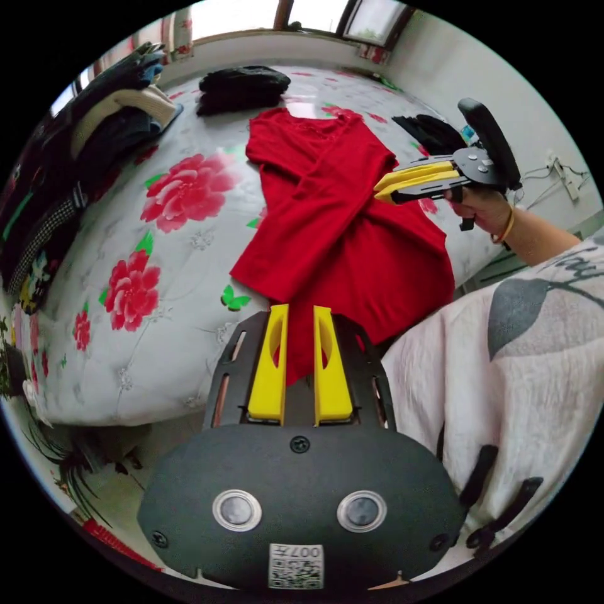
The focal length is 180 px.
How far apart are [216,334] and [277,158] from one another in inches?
15.08

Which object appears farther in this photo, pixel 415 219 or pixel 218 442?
pixel 415 219

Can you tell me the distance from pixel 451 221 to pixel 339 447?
65.8 centimetres

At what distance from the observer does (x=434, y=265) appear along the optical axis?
34.2 cm

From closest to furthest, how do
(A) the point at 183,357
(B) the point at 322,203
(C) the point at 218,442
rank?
(C) the point at 218,442
(A) the point at 183,357
(B) the point at 322,203

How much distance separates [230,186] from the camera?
0.303 meters

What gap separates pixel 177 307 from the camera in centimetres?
25.5

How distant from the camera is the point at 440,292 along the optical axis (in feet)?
1.151

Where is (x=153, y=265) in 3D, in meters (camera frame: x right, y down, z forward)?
(-0.292, -0.081, 0.261)

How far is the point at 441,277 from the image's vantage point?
34.8cm

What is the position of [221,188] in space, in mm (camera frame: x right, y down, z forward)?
(-175, -251, 300)

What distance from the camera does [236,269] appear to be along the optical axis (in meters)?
0.269

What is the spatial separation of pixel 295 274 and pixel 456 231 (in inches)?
21.00

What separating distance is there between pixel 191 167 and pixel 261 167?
0.196 metres

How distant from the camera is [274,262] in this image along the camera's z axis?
0.282 m

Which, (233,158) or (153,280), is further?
(233,158)

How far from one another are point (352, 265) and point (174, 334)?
331mm

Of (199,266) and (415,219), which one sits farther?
(415,219)

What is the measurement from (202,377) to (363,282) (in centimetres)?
31.7

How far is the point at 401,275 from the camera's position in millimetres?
325

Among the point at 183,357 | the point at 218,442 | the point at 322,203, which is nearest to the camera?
the point at 218,442

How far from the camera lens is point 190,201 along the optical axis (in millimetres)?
288

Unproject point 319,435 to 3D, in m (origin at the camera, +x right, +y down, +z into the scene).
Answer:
(0.005, 0.041, 0.049)
